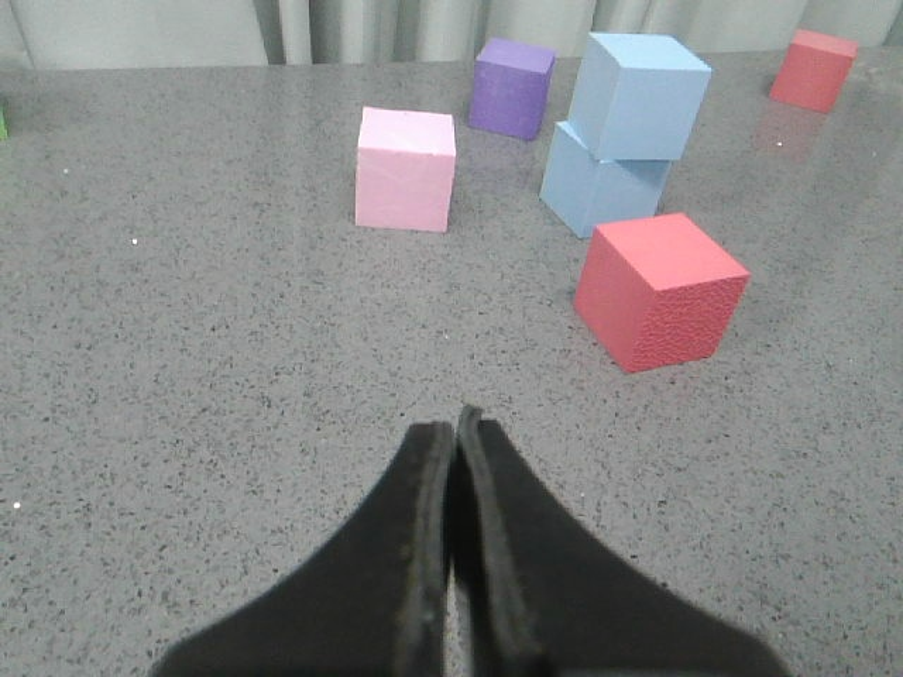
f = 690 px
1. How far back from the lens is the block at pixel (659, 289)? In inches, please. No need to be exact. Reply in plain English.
The estimated depth of the block at pixel (659, 289) from the camera is 14in.
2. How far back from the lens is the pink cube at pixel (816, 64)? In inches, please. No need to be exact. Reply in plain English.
The estimated depth of the pink cube at pixel (816, 64) from the camera is 28in.
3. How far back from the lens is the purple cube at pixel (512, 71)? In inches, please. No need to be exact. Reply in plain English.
The estimated depth of the purple cube at pixel (512, 71) from the camera is 22in.
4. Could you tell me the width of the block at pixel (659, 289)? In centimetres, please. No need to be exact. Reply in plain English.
The estimated width of the block at pixel (659, 289) is 9cm.
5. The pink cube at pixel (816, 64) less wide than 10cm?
yes
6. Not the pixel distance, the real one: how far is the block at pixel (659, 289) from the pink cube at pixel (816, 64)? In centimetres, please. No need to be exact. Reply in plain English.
Going straight from the block at pixel (659, 289) to the pink cube at pixel (816, 64) covers 50cm.
